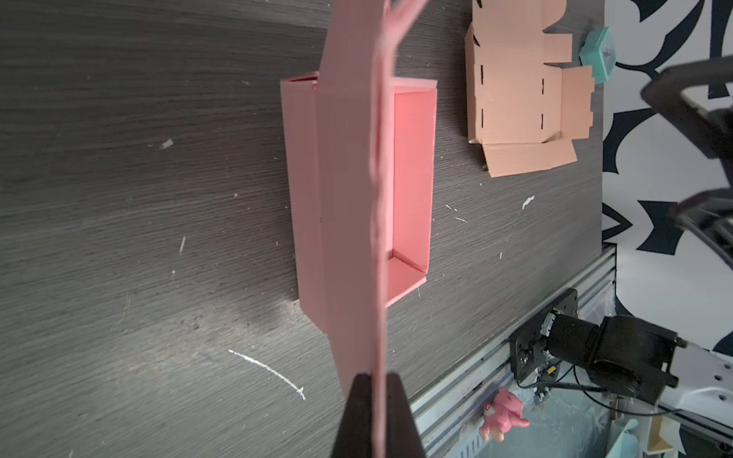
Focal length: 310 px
The camera's distance to the spot at (569, 132) comes out to 45 cm.
The spot at (37, 160) and the spot at (248, 400) sit about 18 cm from each other.
The range from the camera to the spot at (603, 451) is 71 cm.
Going straight from the spot at (720, 150) to the spot at (31, 23) covers 35 cm.
As for the spot at (248, 400) and the spot at (31, 23), the farther away is the spot at (248, 400).
A straight line from the spot at (603, 451) to the spot at (569, 132) would be 70 cm long.
Depth-wise, of the spot at (619, 71) and the spot at (720, 150), the nearer is the spot at (720, 150).
